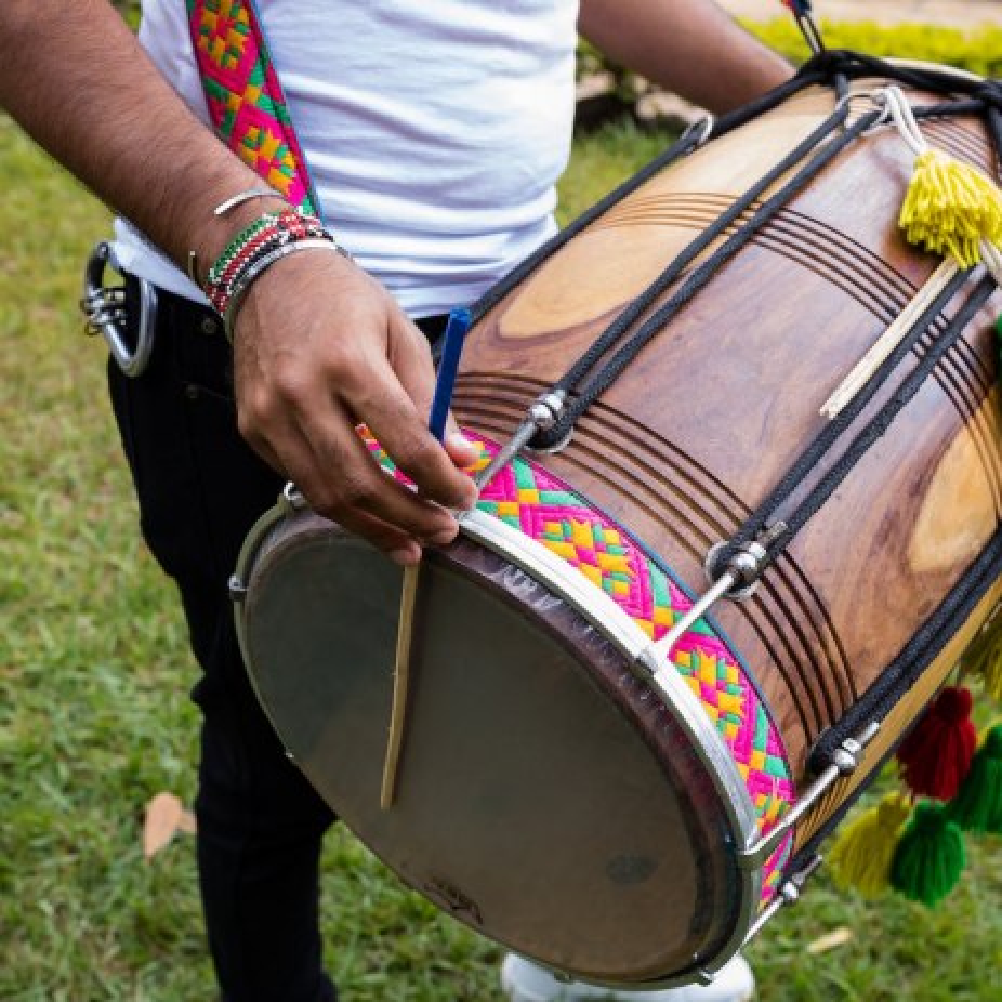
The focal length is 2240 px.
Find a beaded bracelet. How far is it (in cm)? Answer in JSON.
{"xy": [258, 252], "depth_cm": 123.8}
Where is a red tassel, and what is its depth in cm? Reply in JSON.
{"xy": [940, 747], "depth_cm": 164.0}
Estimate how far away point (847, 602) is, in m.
1.354
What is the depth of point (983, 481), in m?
1.441
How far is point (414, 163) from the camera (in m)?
1.460
